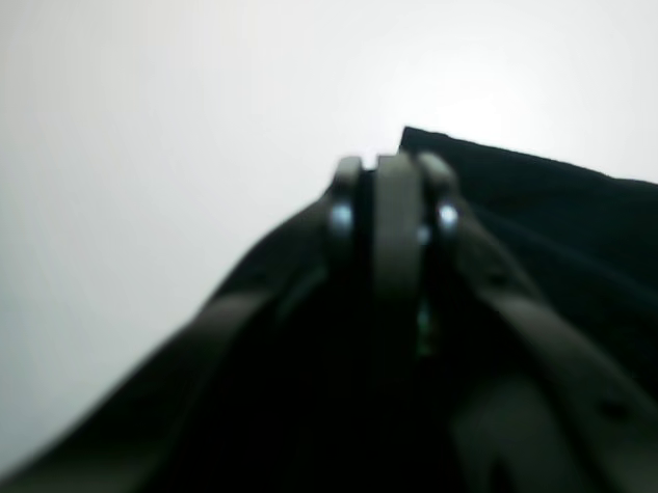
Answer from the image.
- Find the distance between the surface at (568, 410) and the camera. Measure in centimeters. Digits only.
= 6.2
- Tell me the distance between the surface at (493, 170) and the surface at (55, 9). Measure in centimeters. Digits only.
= 21.0
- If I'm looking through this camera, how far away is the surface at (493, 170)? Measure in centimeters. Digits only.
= 22.1
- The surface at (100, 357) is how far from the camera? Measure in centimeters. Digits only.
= 23.5
